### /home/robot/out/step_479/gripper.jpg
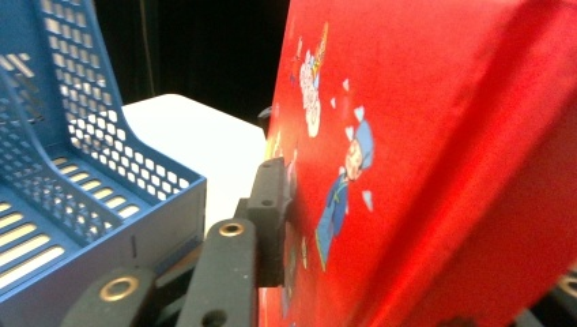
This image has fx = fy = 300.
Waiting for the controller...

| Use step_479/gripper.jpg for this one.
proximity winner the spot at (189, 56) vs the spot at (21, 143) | spot at (21, 143) |
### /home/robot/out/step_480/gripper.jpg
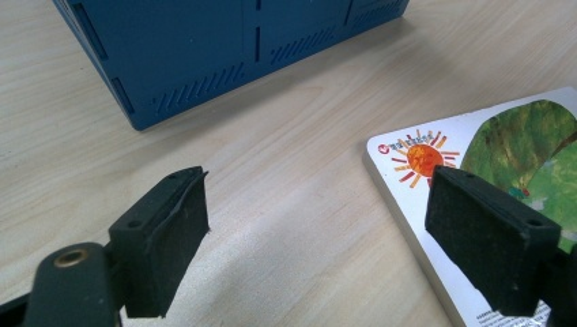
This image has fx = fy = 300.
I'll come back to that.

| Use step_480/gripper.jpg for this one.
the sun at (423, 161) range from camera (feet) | 0.6 |
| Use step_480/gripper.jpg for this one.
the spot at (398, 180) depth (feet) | 0.5 |
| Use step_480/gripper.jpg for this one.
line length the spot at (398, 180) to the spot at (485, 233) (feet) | 0.3 |
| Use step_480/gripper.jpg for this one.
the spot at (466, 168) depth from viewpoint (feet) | 0.6 |
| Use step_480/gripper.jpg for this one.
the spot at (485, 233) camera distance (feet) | 0.2 |
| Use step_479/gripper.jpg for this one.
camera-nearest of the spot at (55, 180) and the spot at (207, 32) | spot at (55, 180) |
